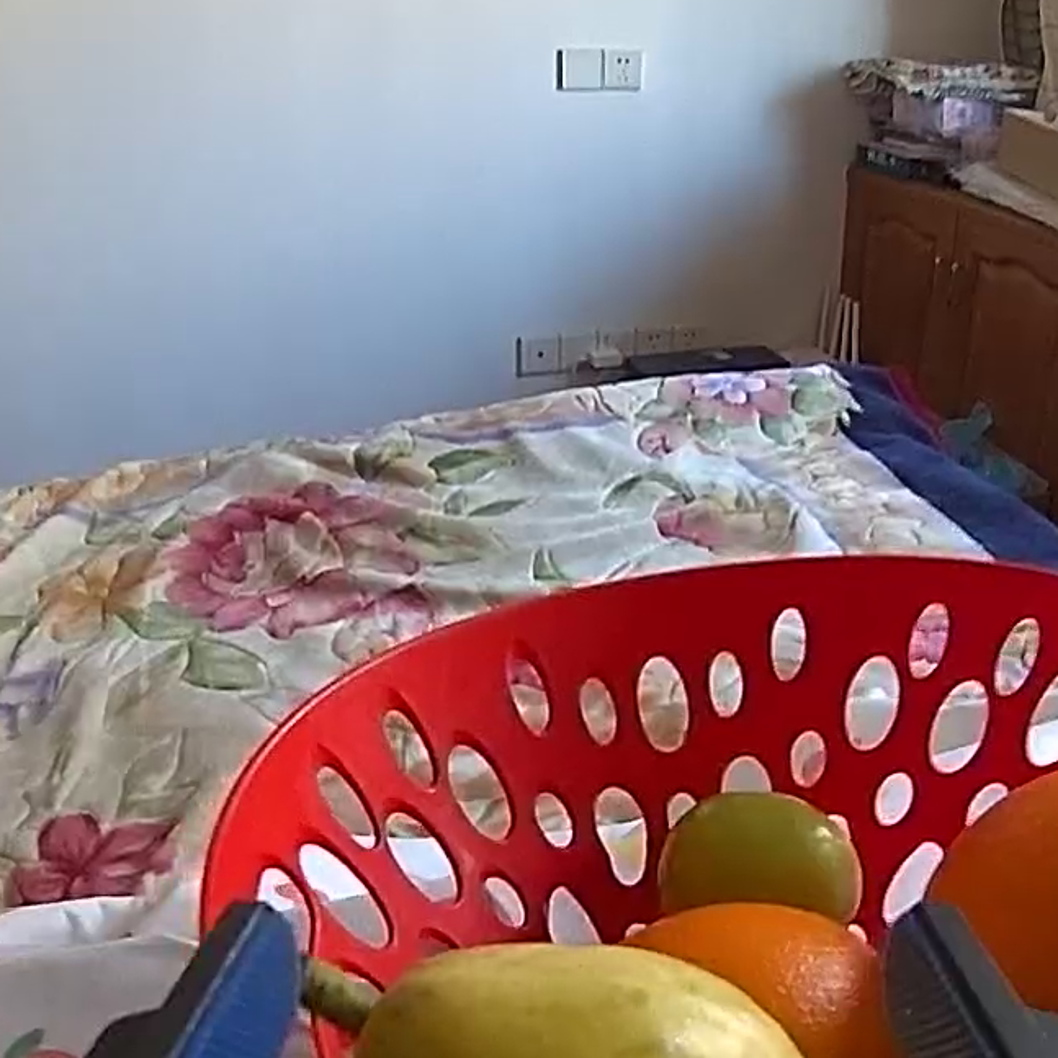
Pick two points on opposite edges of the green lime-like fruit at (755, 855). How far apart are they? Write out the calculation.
Real size ≈ 5.2 cm
Edge pixels: (663, 850), (858, 861)
Size in the image = √((858 - 663)² + (861 - 850)²) = 195 px
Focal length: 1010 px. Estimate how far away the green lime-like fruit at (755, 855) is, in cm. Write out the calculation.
Distance from the camera = focal length · real size / size in the image = 1010 · 5.2 / 195 = 26.9 cm
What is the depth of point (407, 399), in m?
2.005
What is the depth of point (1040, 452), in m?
1.683
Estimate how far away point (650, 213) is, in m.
1.939
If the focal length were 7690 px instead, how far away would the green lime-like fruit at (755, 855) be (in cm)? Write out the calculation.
Distance from the camera = focal length · real size / size in the image = 7690 · 5.2 / 195 = 205.1 cm
